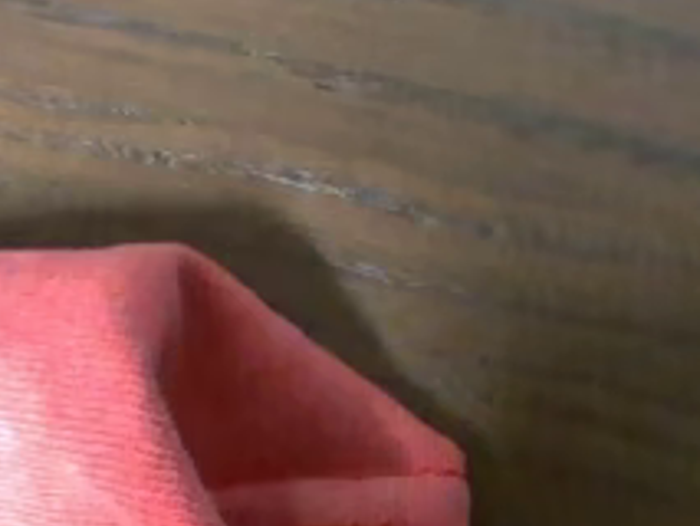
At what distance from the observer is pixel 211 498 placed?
11.0cm

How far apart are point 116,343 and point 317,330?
22 mm

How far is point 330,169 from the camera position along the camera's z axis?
11.6cm

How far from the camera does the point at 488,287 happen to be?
0.369 ft

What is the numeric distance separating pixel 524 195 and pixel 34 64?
2.25 inches

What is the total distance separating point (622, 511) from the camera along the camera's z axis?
0.351ft

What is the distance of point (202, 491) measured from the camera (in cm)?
10.2

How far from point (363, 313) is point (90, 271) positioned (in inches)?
1.14

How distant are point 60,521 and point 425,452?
3.8 centimetres

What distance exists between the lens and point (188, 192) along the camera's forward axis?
0.386 feet

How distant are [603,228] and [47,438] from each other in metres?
0.061

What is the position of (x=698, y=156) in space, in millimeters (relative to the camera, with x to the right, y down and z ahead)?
(35, -11, 112)

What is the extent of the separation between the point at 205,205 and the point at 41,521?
0.038 meters

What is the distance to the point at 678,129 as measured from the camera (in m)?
0.113

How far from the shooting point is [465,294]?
0.112 metres

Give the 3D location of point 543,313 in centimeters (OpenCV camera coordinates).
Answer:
(2.0, 0.5, 11.1)

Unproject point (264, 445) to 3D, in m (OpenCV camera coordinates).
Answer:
(-0.009, 0.019, 0.110)

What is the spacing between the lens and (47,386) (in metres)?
0.107
